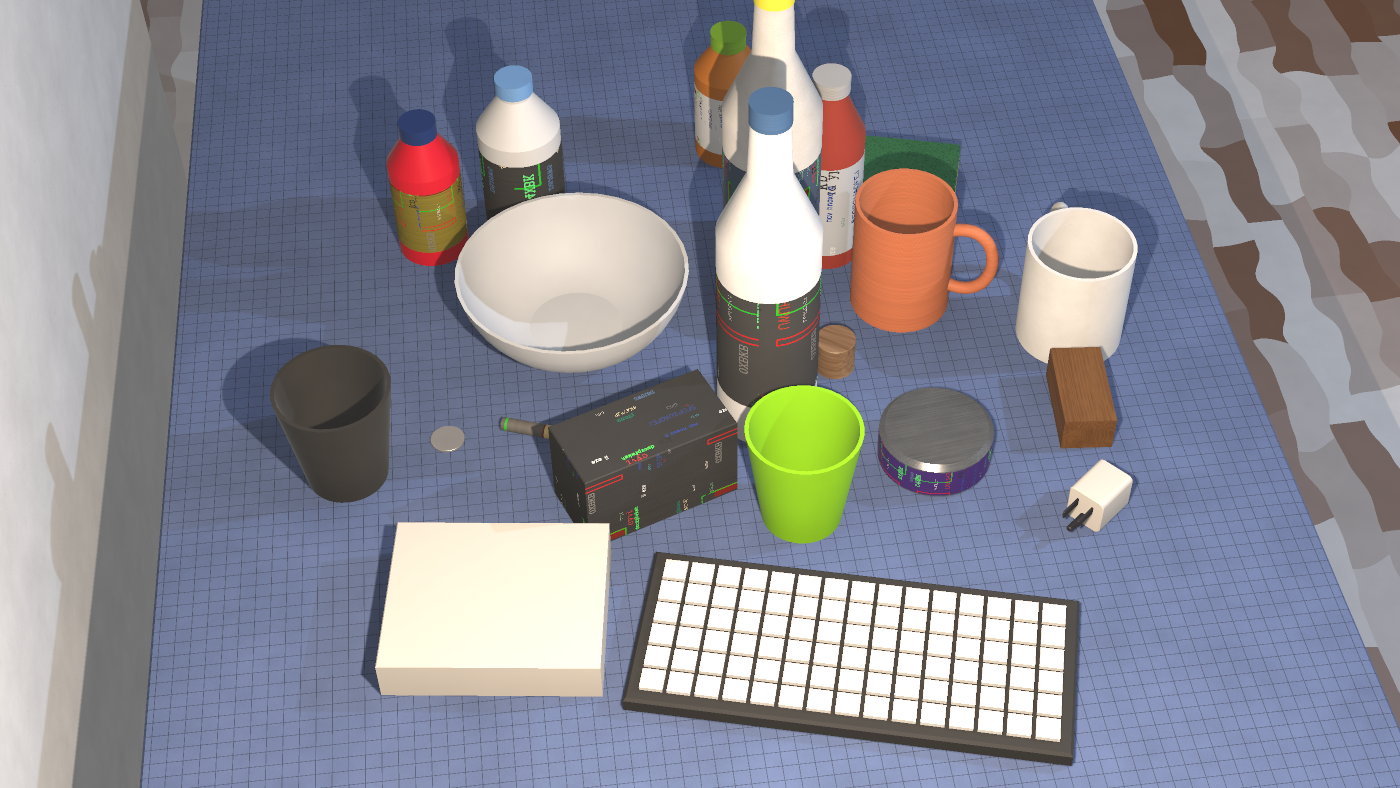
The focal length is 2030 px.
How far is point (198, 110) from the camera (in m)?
1.826
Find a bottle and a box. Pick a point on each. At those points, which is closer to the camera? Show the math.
Bottle: at (426, 192), depth ≈ 162.4 cm
Box: at (496, 610), depth ≈ 139.6 cm
Comparison: 139.6 < 162.4
Closer to the camera: box
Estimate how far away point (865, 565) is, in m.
1.462
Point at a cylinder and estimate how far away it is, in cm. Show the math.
Position in the image: (836, 351)
Edge pixels: (837, 325), (837, 378)
Size in pixels = 378 - 325 = 53 px
Real size ≈ 4.1 cm
Distance from the camera = focal length · real size / size in pixels = 2030 · 4.1 / 53 = 157.0 cm
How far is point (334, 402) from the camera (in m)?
1.520
